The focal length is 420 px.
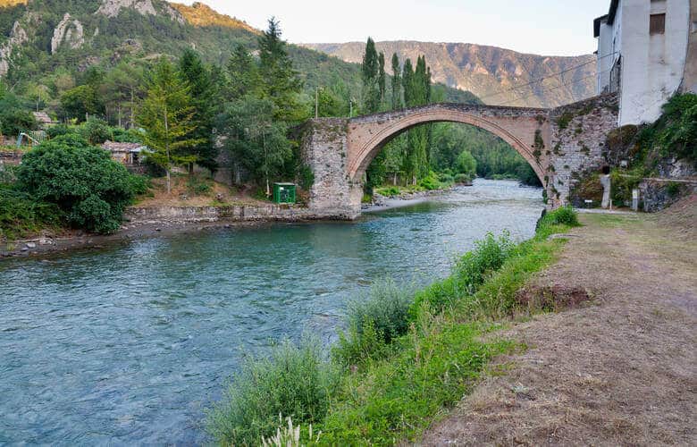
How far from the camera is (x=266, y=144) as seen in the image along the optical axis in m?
25.1

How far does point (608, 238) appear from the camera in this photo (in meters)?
9.25

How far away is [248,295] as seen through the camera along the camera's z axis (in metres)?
11.0

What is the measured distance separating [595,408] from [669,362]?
1212 millimetres

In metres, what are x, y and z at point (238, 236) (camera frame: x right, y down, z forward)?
(-5.24, 0.62, 20.12)

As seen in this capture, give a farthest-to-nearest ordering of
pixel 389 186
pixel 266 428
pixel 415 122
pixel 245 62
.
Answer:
pixel 389 186, pixel 245 62, pixel 415 122, pixel 266 428

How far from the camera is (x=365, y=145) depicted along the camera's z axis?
2642 cm

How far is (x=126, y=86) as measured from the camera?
5338 centimetres

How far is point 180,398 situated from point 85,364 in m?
2.37

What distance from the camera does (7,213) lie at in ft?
54.4

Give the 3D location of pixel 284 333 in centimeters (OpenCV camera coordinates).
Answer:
(-126, 217, 838)

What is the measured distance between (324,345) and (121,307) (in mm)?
5644

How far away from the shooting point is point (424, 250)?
1644 cm

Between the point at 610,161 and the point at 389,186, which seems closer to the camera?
the point at 610,161

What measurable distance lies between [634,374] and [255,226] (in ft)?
69.0

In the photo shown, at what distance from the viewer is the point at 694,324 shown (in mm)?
4543

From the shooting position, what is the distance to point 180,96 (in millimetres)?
24641

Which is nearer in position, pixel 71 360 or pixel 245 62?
pixel 71 360

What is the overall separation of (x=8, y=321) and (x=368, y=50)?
142 ft

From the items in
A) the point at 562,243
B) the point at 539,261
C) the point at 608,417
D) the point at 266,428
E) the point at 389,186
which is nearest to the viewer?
the point at 608,417

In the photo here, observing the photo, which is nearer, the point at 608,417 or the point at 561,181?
the point at 608,417

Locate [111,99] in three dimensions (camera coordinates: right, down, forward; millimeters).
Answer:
(-27622, -14409, 49344)

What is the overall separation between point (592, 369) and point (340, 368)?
104 inches
